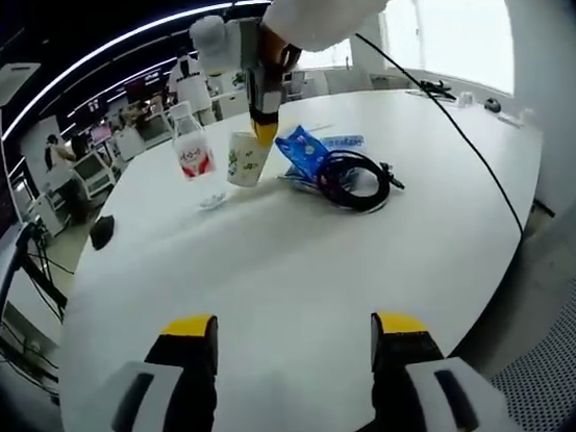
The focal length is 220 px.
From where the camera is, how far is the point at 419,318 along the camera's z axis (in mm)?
156

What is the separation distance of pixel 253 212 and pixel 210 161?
0.103m

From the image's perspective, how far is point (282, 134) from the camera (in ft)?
1.178

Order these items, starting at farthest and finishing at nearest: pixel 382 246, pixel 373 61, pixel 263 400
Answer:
pixel 373 61
pixel 382 246
pixel 263 400

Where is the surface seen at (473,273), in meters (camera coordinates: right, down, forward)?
(0.203, 0.062, 0.171)

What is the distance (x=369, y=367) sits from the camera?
0.440ft

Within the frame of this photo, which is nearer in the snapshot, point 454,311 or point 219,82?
point 454,311

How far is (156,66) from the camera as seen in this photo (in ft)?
12.122

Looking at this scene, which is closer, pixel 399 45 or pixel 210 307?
pixel 210 307

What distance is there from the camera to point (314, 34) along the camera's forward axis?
0.176 meters

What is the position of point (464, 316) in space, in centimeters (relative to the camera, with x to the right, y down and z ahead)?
(16.5, 9.5, 14.0)

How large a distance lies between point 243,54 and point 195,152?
158mm

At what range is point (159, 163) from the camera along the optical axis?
0.648 m

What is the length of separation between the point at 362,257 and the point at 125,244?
1.280 ft

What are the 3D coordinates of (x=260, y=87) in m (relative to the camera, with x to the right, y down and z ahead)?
(-0.033, -0.152, 0.228)

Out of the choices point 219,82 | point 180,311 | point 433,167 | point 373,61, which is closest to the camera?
point 180,311

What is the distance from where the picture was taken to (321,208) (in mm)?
303

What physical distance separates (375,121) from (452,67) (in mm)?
2125

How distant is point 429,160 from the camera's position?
37.2cm

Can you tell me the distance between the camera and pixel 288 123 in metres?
0.709

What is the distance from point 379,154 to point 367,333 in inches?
14.36

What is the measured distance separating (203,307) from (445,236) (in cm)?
29.2

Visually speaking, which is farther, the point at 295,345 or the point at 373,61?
the point at 373,61
